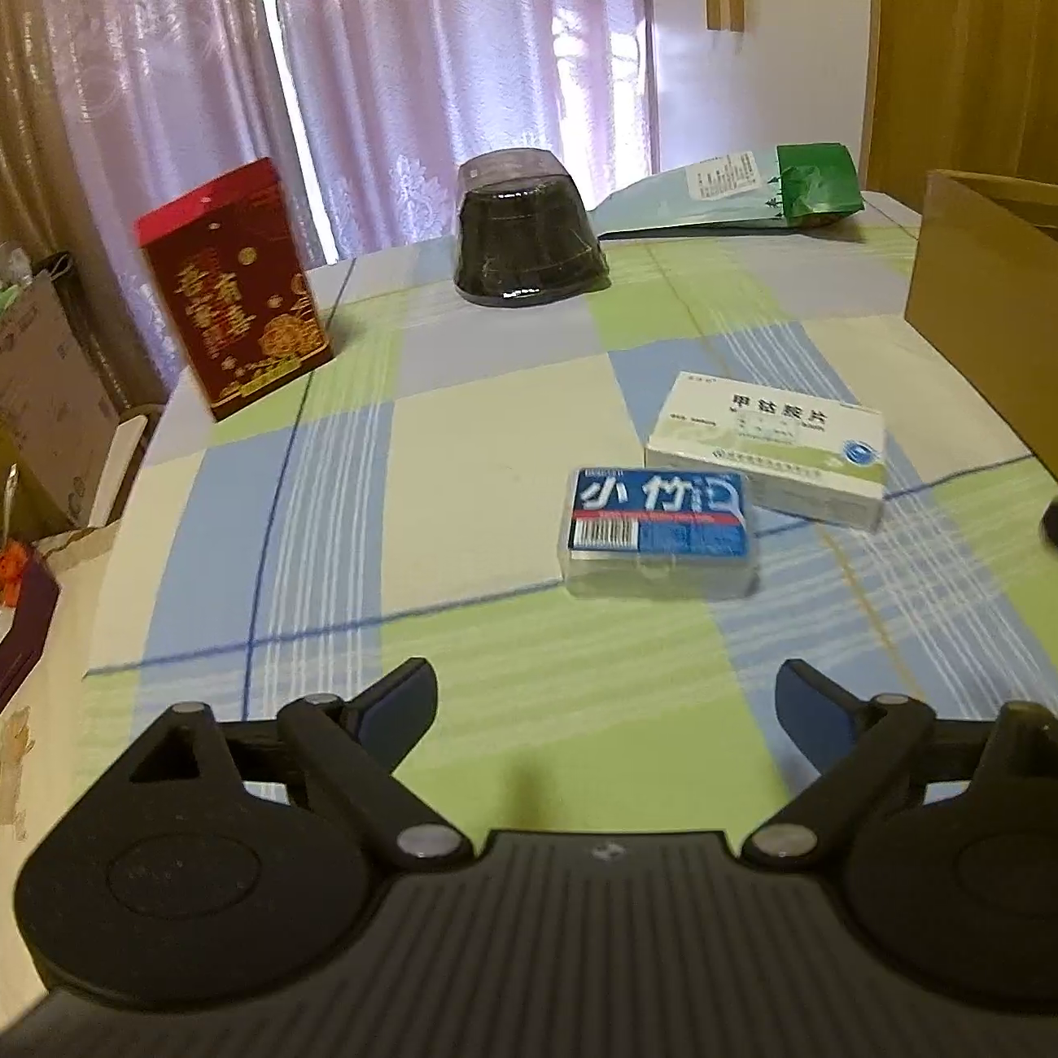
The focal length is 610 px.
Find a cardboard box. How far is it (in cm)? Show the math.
Pixel: (809, 456)
Edge pixels: (655, 426), (884, 471)
Apparent size = √((884 − 655)² + (471 − 426)²) = 233 px
True size ≈ 11.8 cm
Depth = focal length × true size / apparent size = 610 × 11.8 / 233 = 30.9 cm
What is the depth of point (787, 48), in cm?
65.4
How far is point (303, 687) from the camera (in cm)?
24.0
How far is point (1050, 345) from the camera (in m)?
0.273
